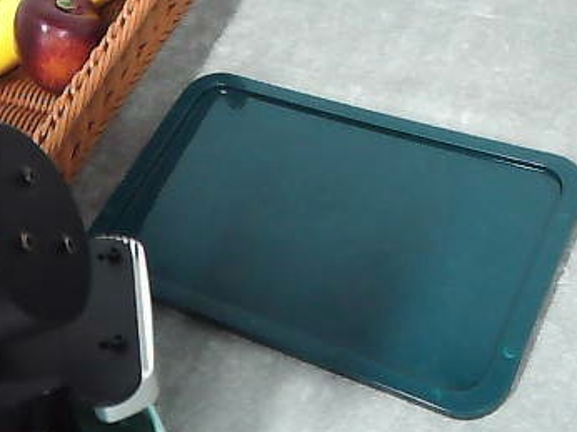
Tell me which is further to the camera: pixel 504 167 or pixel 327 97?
pixel 327 97

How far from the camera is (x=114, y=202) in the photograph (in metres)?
0.480

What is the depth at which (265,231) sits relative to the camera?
17.50 inches

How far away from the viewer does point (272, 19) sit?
0.548 metres

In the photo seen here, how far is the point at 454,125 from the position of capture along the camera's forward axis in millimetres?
458

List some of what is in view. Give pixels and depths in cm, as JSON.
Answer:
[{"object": "dark maroon fruit", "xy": [57, 30], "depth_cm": 48.6}, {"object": "dark tray", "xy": [347, 237], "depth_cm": 42.8}]

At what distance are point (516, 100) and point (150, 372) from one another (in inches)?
11.72

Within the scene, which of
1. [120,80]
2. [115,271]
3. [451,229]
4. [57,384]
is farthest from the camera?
[120,80]

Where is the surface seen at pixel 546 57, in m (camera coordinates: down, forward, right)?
(-0.099, 0.471, 0.161)

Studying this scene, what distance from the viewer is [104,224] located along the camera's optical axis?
472mm

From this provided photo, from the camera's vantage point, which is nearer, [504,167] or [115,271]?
[115,271]

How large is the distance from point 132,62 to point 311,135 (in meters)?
0.136

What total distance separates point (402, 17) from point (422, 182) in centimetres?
14.1

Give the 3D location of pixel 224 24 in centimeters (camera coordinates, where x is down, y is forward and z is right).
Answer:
(-13.7, 55.7, -4.5)

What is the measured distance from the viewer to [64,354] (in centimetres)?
25.7

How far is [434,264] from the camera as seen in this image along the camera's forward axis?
1.327ft

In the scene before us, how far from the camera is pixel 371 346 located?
38.7 centimetres

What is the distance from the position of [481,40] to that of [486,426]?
257mm
